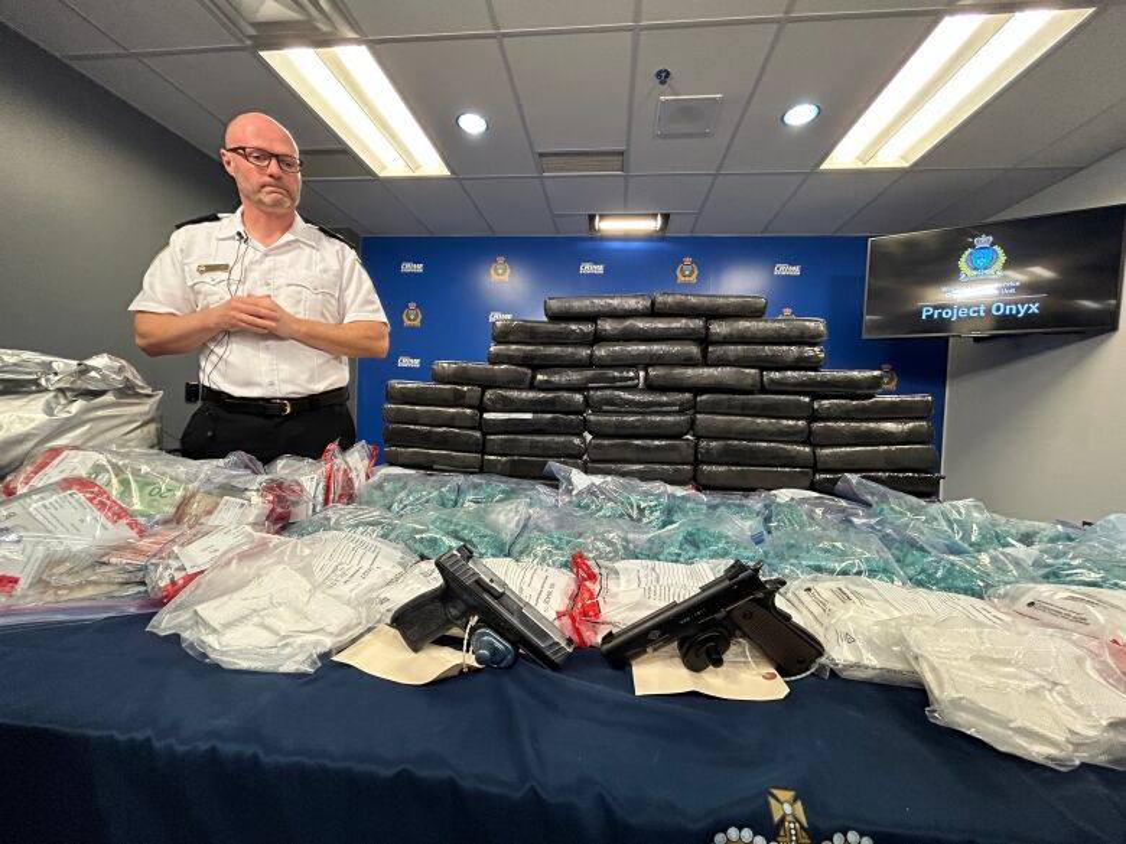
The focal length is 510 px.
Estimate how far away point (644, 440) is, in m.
1.44
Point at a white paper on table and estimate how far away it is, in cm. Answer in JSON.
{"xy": [712, 681], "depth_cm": 48.6}
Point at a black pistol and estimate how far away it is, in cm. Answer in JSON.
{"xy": [722, 623], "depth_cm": 51.8}
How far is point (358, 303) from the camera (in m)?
1.06
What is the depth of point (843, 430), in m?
1.40
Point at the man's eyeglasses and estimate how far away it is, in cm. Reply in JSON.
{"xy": [267, 157], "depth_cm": 97.5}
